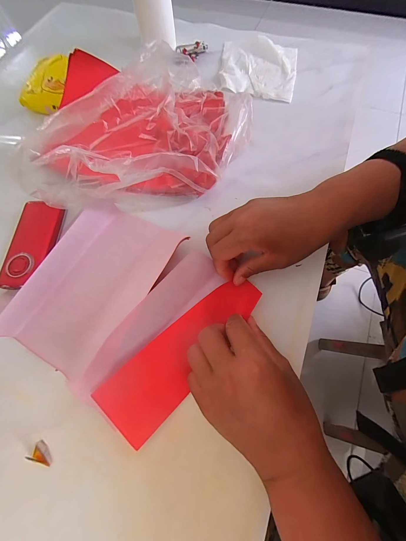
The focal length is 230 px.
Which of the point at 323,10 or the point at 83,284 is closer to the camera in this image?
the point at 83,284

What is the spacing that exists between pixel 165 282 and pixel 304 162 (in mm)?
268

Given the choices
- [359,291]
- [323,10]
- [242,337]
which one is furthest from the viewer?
[323,10]

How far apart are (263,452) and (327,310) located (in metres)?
0.628

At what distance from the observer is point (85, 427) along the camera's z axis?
227 mm

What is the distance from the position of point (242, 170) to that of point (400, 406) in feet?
1.230

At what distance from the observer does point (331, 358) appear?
2.084 ft

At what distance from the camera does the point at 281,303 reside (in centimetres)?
26.9

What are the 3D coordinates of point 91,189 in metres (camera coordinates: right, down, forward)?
(-0.139, -0.101, 0.286)

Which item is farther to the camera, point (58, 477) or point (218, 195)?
point (218, 195)

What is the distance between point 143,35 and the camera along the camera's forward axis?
42.8 cm

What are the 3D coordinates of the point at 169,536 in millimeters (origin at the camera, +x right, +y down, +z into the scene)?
(-29, 228, 197)

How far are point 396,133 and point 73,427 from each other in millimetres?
1208

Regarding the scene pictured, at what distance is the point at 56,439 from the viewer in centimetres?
22.3

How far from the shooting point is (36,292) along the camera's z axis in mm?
256

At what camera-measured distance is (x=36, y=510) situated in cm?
20.0

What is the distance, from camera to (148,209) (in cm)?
31.4

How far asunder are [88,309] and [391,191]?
33.5 centimetres

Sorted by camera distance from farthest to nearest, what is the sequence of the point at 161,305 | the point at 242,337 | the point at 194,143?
the point at 194,143 > the point at 161,305 > the point at 242,337

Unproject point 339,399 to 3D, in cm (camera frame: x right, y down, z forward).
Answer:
(36.4, 34.6, 61.5)

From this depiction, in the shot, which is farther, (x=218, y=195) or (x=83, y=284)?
(x=218, y=195)

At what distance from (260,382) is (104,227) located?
257 mm

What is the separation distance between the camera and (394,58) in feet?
2.785
